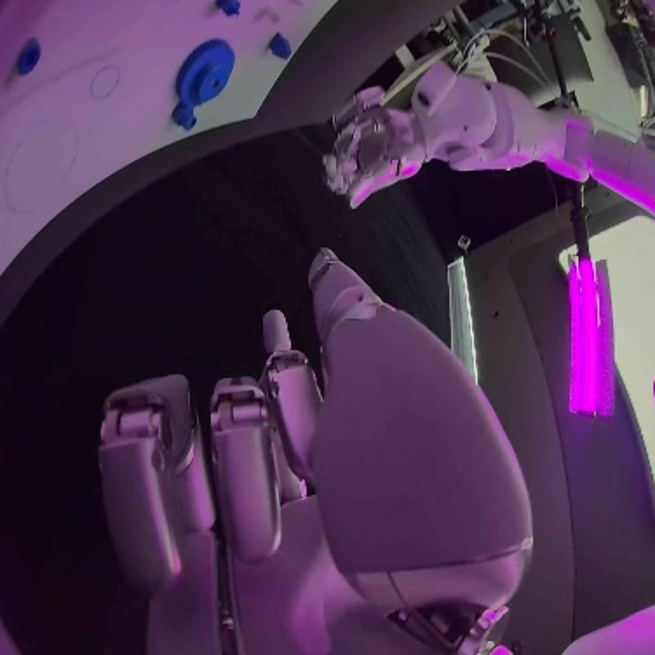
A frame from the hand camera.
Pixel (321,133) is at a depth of 1393mm.
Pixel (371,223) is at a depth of 1468mm.
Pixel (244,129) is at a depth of 343mm.
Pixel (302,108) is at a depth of 438mm.
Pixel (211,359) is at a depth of 559mm.
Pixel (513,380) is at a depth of 1395mm.
